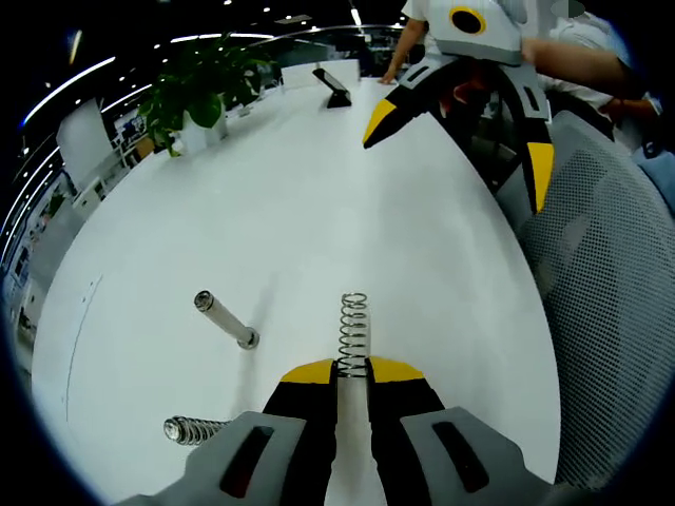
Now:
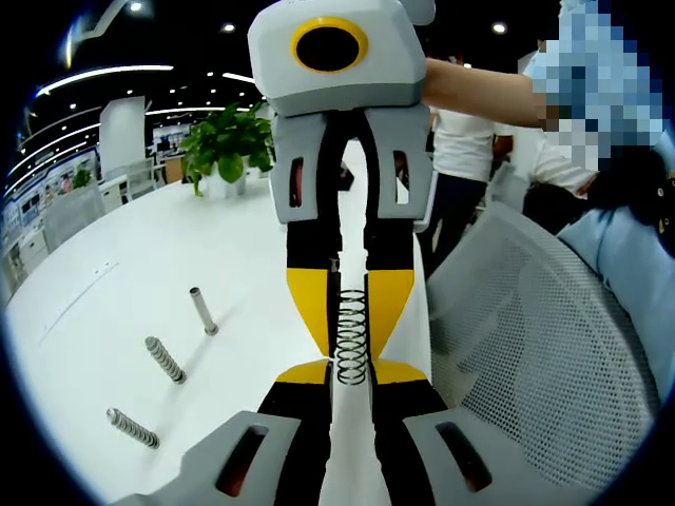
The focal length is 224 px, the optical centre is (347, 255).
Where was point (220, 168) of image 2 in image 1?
[193, 115]
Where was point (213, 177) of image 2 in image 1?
[187, 129]
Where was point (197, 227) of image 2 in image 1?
[182, 189]
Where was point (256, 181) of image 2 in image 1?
[238, 122]
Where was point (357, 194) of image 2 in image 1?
[362, 107]
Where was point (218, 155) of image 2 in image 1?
[187, 102]
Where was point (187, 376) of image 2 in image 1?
hidden
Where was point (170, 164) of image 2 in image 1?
[140, 144]
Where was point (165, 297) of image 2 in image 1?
[164, 304]
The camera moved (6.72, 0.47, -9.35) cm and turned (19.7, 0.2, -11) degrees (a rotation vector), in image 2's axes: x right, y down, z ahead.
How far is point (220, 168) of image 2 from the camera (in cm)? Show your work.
Match in image 1: (193, 115)
Lens distortion: too large to triangulate
Estimated depth ≈ 51.0 cm
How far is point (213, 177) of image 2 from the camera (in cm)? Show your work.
Match in image 1: (187, 129)
Lens distortion: too large to triangulate
Estimated depth ≈ 57.0 cm
